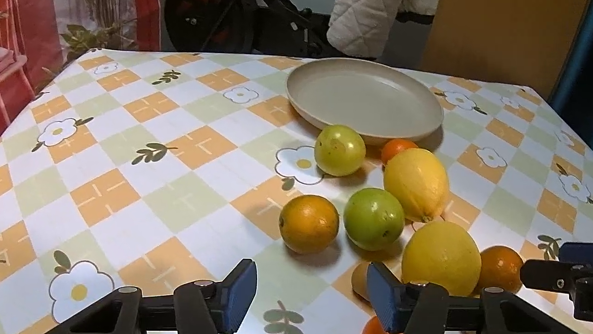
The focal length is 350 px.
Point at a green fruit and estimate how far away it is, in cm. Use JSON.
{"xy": [372, 214], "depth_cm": 24.5}
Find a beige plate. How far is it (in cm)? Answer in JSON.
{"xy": [370, 98], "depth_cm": 43.6}
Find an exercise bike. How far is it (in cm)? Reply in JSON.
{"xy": [214, 10], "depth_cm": 115.3}
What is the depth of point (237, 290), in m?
0.113
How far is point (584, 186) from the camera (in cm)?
36.6
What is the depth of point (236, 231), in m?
0.265
